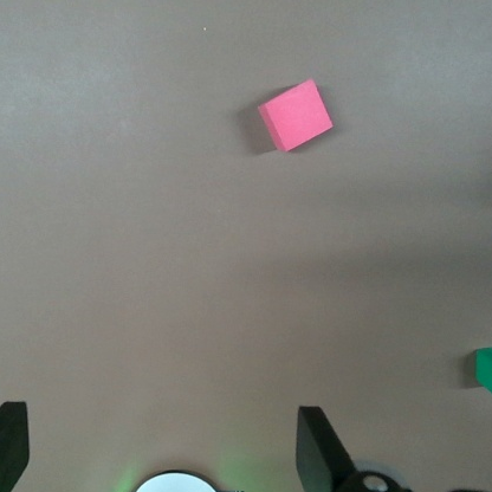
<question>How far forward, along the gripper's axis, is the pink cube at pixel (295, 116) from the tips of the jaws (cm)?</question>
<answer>Along the gripper's pointing direction, the pink cube at pixel (295, 116) lies ahead of the fingertips by 37.0cm.</answer>
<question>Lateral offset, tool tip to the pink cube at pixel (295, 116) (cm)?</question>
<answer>For the fingers to line up with the pink cube at pixel (295, 116), the hand should shift 12.6cm to the right.</answer>
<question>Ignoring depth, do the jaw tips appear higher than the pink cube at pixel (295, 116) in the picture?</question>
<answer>No.</answer>
